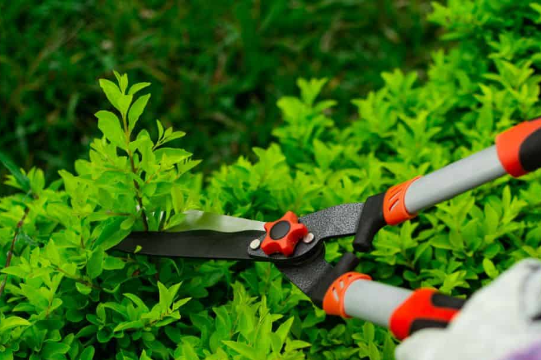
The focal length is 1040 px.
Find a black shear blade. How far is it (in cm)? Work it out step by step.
Location: (192, 243)
Edges: (114, 246), (264, 233)
Span in the image = √((264 − 114)² + (246 − 233)²) = 151 px
True span ≈ 15.4 cm
Depth = focal length × true span ÷ span in the image = 1040 × 15.4 ÷ 151 = 106.1 cm
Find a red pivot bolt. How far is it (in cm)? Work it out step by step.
Location: (283, 235)
Edges: (265, 252), (298, 221)
Span in the image = √((298 − 265)² + (252 − 221)²) = 45 px
True span ≈ 4.6 cm
Depth = focal length × true span ÷ span in the image = 1040 × 4.6 ÷ 45 = 106.3 cm
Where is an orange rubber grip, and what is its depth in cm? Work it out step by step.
Location: (424, 312)
Edges: (390, 325), (462, 299)
Span in the image = √((462 − 390)² + (325 − 299)²) = 77 px
True span ≈ 6.3 cm
Depth = focal length × true span ÷ span in the image = 1040 × 6.3 ÷ 77 = 85.1 cm
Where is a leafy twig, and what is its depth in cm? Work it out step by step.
Location: (134, 172)
Edges: (121, 113), (146, 230)
Span in the image = √((146 − 121)² + (230 − 113)²) = 120 px
True span ≈ 12.0 cm
Depth = focal length × true span ÷ span in the image = 1040 × 12.0 ÷ 120 = 104.0 cm
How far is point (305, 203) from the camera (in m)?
1.20
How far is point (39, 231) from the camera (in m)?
1.17
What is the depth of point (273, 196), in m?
1.20
